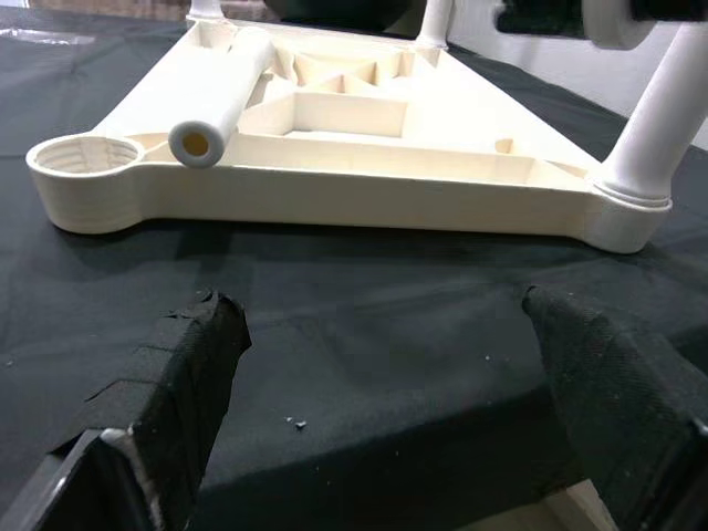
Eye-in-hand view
Query: does the surface at (272, 277) sit closer to the lens than the surface at (35, 416) does
[A] Yes
[B] No
Result: [B] No
Query: Work out which of the surface at (74, 110) and the surface at (224, 225) is closer to the camera.
[A] the surface at (74, 110)
[B] the surface at (224, 225)
Result: [B] the surface at (224, 225)
Query: Relative to the camera, is the surface at (559, 189) farther off than the surface at (315, 362)?
[A] Yes
[B] No
Result: [A] Yes
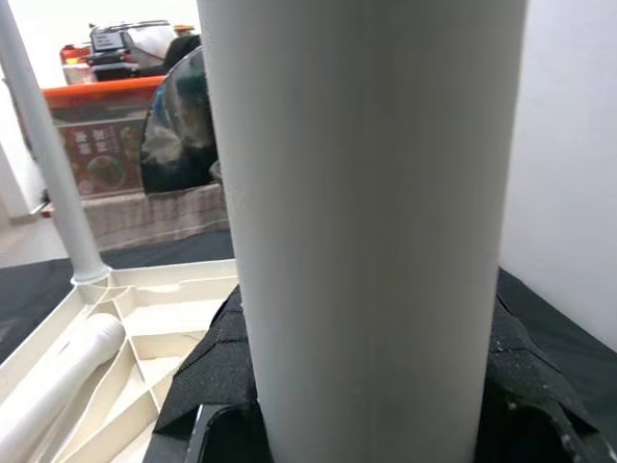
Query: does the surface at (562, 249) sit closer to the lens than the surface at (30, 293) does
[A] Yes
[B] No
Result: [A] Yes
Query: Work out which of the surface at (73, 191) and the surface at (593, 60) is closer to the camera.
[A] the surface at (73, 191)
[B] the surface at (593, 60)
Result: [B] the surface at (593, 60)
Query: Relative to the camera, is the surface at (320, 234) farther off than the surface at (520, 290)?
[A] Yes
[B] No
Result: [B] No
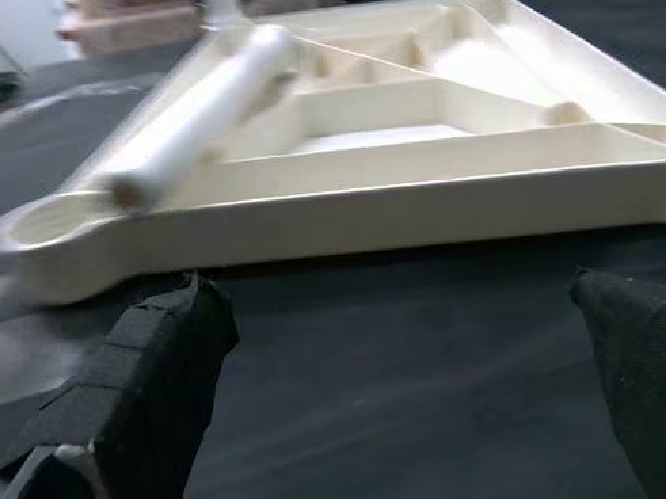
Query: does the surface at (145, 472) sit closer to the lens than the surface at (581, 69) does
[A] Yes
[B] No
Result: [A] Yes
Query: Work out which of the surface at (148, 364) and the surface at (34, 87) is closer to the camera.
[A] the surface at (34, 87)
[B] the surface at (148, 364)
Result: [B] the surface at (148, 364)
Query: Relative to the camera, is the surface at (503, 488) farther off than the surface at (126, 11)?
[A] Yes
[B] No
Result: [B] No
